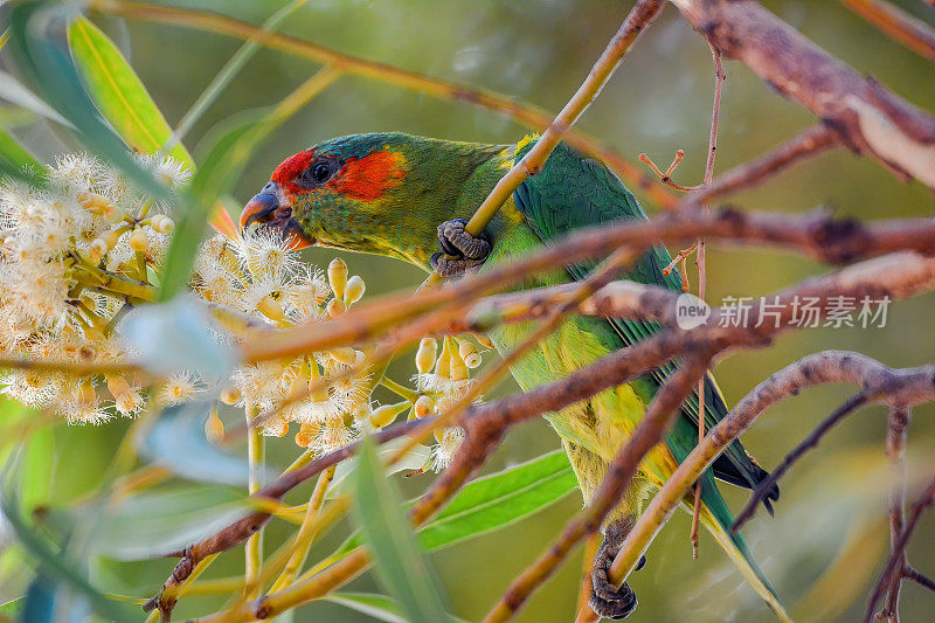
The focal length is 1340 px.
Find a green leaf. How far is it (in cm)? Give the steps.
Position in the image: (494, 502)
Endpoints: (336, 553), (572, 471)
Apparent span = √((572 - 336)² + (553 - 471)²) = 250 px
Physical span ≈ 8.2 cm
Depth = focal length × physical span / apparent span = 1340 × 8.2 / 250 = 44.0 cm
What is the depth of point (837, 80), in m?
0.284
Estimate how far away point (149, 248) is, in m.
0.360
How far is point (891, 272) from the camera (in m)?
0.287
